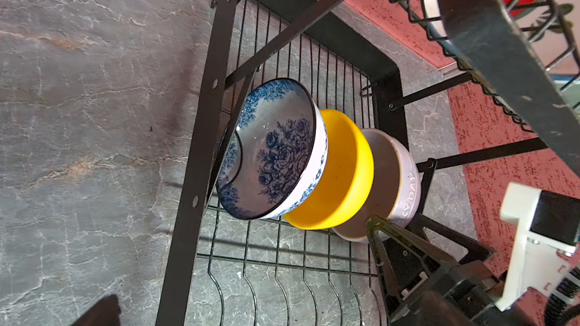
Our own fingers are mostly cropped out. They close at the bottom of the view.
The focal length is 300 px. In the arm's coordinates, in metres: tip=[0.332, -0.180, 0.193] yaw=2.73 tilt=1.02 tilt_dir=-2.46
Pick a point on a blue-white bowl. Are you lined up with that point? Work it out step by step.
Blue-white bowl: at (274, 163)
Going straight down, the gripper lands at: (120, 291)
Error right in the image ≈ 0.115 m
Error up in the image ≈ 0.105 m
Image right, in the arm's axes = (cos(yaw), sin(yaw)) = (cos(2.73), sin(2.73)) = (-0.916, 0.400)
Image up, in the arm's axes = (-sin(yaw), cos(yaw)) = (-0.400, -0.916)
Move = error right × image right + error up × image up = 0.115 × (-0.916, 0.400) + 0.105 × (-0.400, -0.916) = (-0.147, -0.050) m
Target = tip + move = (0.332, -0.180) + (-0.147, -0.050) = (0.185, -0.230) m
Distance to move = √((-0.147)² + (-0.050)²) = 0.155 m
Lined up (within 0.02 m)? 0.155 ≥ 0.02, so no
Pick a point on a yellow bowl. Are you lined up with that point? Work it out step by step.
Yellow bowl: at (337, 199)
Going straight down, the gripper lands at: (120, 291)
Error right in the image ≈ 0.135 m
Error up in the image ≈ 0.065 m
Image right, in the arm's axes = (cos(yaw), sin(yaw)) = (cos(2.73), sin(2.73)) = (-0.916, 0.400)
Image up, in the arm's axes = (-sin(yaw), cos(yaw)) = (-0.400, -0.916)
Move = error right × image right + error up × image up = 0.135 × (-0.916, 0.400) + 0.065 × (-0.400, -0.916) = (-0.150, -0.006) m
Target = tip + move = (0.332, -0.180) + (-0.150, -0.006) = (0.182, -0.186) m
Distance to move = √((-0.150)² + (-0.006)²) = 0.150 m
Lined up (within 0.02 m)? 0.150 ≥ 0.02, so no
